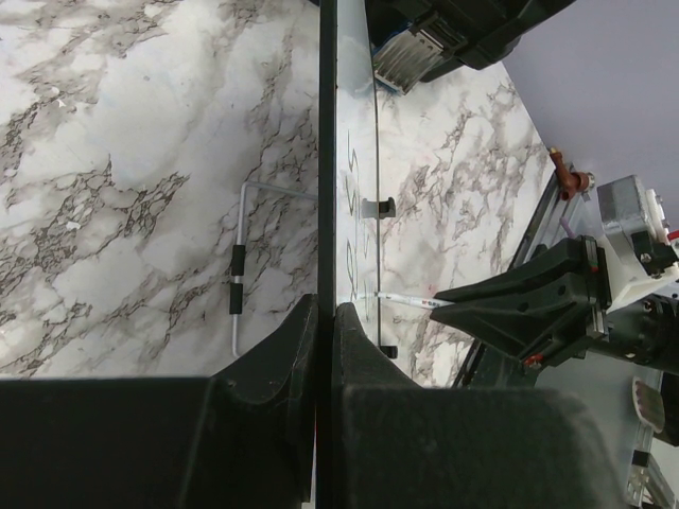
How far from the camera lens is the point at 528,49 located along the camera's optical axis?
26.31 inches

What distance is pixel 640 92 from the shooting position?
63.3 cm

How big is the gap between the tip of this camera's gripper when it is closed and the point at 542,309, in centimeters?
20.2

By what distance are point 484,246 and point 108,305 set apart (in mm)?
470

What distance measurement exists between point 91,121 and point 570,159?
2.510 ft

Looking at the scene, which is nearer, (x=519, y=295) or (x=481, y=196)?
(x=519, y=295)

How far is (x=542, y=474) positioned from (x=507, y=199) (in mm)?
660

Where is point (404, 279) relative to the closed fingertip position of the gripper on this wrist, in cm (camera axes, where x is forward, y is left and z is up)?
(32.9, -7.8, -0.4)

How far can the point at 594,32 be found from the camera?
0.609 meters

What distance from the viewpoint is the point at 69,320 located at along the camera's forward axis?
0.905 ft

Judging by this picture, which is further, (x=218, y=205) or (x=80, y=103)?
(x=218, y=205)

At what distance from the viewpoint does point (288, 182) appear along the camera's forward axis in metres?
0.395

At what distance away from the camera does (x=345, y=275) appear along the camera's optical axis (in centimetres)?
14.9

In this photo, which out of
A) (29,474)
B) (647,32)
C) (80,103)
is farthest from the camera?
(647,32)

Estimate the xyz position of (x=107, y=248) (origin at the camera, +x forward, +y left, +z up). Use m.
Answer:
(0.295, 0.168, 0.008)

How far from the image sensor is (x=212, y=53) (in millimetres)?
362

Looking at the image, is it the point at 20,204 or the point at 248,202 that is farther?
the point at 248,202

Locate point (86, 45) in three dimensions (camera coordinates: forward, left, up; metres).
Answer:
(0.301, 0.188, 0.157)

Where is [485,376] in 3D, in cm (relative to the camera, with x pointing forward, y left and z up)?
(54.8, -18.9, -15.5)

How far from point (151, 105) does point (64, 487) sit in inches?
13.79

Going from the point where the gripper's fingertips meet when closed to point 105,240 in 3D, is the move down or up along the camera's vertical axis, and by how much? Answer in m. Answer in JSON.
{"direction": "up", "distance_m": 0.033}

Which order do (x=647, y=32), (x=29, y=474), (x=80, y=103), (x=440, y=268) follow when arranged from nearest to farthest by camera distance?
1. (x=29, y=474)
2. (x=80, y=103)
3. (x=440, y=268)
4. (x=647, y=32)

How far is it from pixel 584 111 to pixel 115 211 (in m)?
0.727

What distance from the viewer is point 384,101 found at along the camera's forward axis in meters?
0.490

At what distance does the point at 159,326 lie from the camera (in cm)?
31.1

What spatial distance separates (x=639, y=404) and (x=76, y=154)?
1.007 meters

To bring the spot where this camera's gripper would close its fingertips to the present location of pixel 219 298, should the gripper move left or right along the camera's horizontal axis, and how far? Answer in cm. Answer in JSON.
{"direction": "left", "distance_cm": 9.5}
